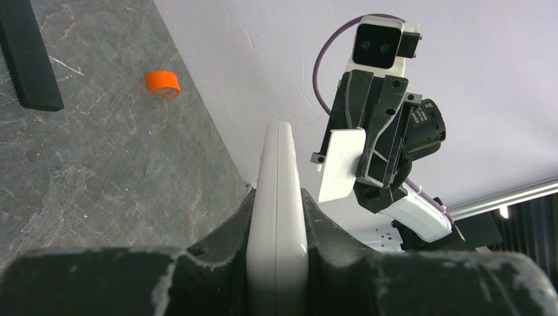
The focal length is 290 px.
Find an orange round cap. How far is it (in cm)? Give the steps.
Location: (162, 85)
Edge pixels: (147, 85), (179, 85)
Size in the image = 179 - 147 = 32 px
Actual size ≈ 5.5 cm
Depth = focal length · actual size / size in the image = 290 · 5.5 / 32 = 49.8 cm
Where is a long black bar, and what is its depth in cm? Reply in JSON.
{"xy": [26, 55], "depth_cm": 28.8}
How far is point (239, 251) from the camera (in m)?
0.073
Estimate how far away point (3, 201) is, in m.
0.235
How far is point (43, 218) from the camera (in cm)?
25.9
